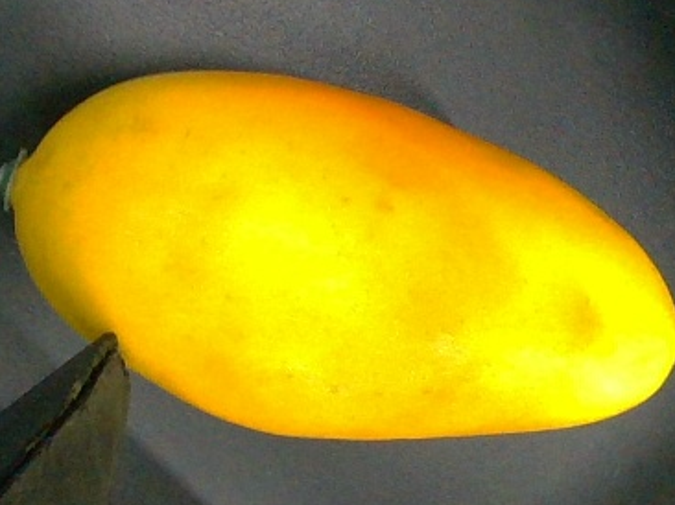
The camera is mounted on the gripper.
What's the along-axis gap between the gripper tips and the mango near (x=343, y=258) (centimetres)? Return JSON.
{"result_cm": 0.8}
